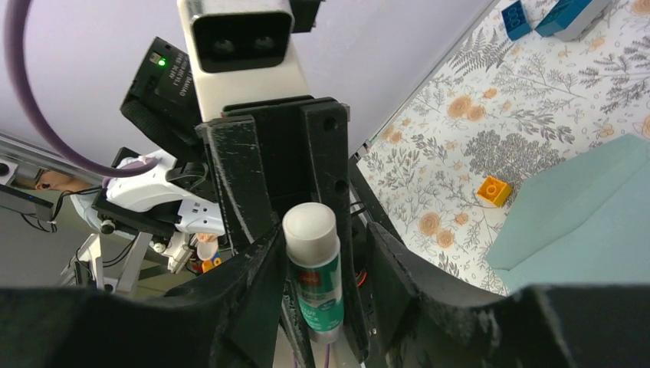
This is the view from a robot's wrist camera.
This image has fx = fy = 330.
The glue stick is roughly 1.7 centimetres across.
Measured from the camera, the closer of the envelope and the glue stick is the glue stick.
